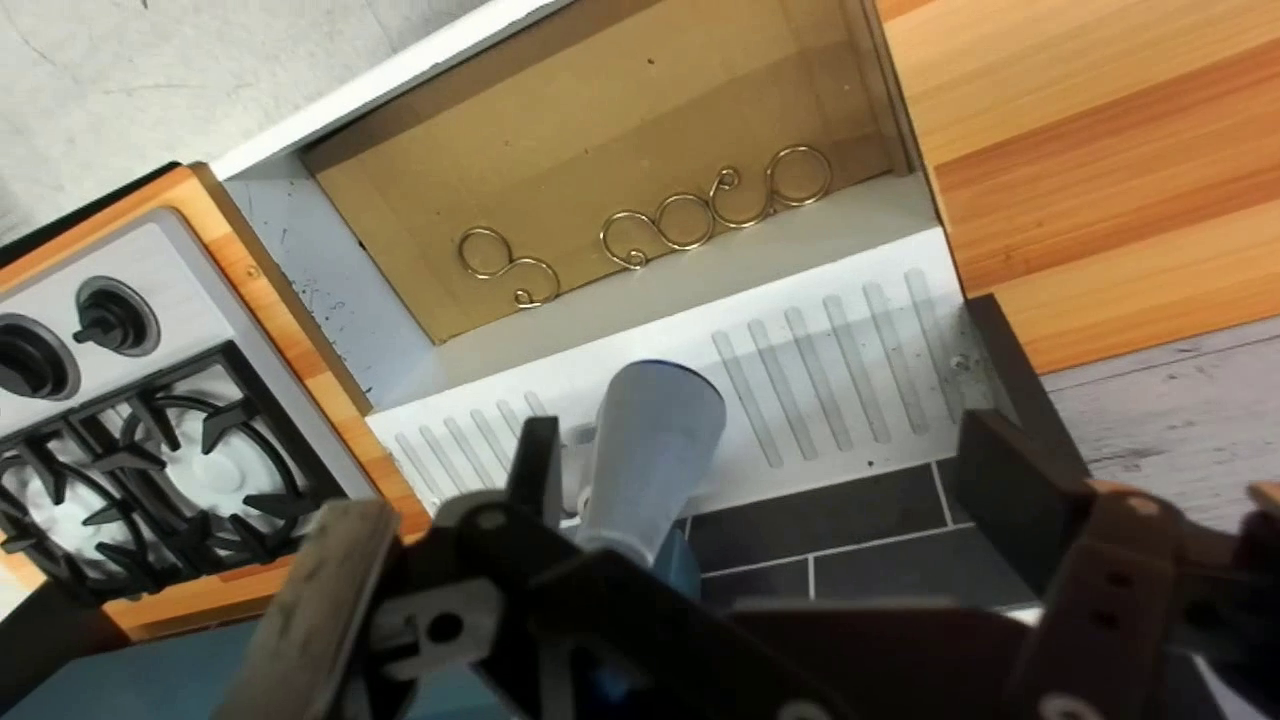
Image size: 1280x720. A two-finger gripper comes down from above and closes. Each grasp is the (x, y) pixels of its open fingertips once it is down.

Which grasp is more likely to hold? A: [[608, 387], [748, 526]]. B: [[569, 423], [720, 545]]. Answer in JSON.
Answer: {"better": "B", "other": "slips"}

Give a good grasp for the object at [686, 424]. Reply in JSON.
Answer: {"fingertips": [[585, 451], [701, 518]]}

